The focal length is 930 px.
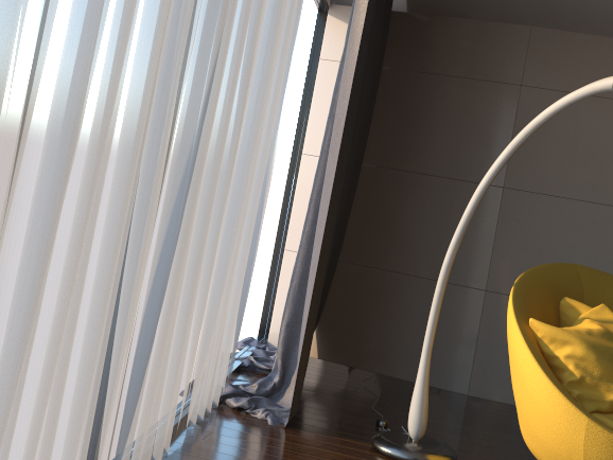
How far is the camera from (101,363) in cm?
259

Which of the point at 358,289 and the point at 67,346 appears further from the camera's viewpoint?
the point at 358,289

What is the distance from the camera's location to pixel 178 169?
118 inches

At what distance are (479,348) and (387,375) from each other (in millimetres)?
663

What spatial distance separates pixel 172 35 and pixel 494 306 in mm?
4043

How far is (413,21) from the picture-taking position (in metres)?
6.42

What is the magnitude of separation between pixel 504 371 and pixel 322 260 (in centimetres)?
200

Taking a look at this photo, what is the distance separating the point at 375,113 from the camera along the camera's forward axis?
6493 millimetres

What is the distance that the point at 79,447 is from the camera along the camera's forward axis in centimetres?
258

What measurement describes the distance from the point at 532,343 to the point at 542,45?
107 inches

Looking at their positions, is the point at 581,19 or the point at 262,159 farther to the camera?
the point at 581,19

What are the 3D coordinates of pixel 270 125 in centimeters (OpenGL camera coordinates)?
(-17, 52, -458)

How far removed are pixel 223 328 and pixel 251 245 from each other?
55 cm

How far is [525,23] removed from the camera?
20.0ft

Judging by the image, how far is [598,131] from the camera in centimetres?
604

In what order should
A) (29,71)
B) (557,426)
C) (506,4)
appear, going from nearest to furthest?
(29,71) → (557,426) → (506,4)

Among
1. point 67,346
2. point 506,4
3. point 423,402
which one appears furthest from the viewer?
point 506,4

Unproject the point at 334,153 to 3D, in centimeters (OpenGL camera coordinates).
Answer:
(14, 37, -452)

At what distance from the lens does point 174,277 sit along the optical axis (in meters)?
3.24

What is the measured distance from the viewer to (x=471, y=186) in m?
6.24

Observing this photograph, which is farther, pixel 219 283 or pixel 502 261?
pixel 502 261

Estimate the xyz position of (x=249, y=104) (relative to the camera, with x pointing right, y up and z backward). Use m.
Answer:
(-0.25, 0.55, -4.09)

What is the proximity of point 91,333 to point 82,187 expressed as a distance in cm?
46
